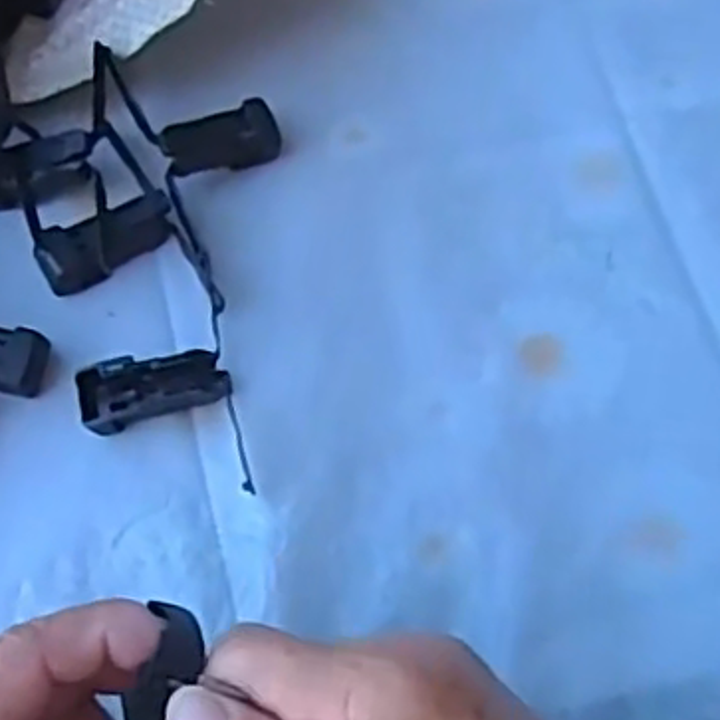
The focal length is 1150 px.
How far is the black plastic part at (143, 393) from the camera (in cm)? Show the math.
Endpoints: (80, 416), (226, 371)
True span ≈ 4.9 cm
Span in pixels = √((226 − 80)² + (416 − 371)²) = 153 px
Distance = focal length × true span ÷ span in pixels = 1150 × 4.9 ÷ 153 = 36.8 cm
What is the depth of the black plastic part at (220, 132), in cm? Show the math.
Endpoints: (166, 162), (278, 123)
True span ≈ 4.2 cm
Span in pixels = √((278 − 166)² + (162 − 123)²) = 119 px
Distance = focal length × true span ÷ span in pixels = 1150 × 4.2 ÷ 119 = 40.6 cm
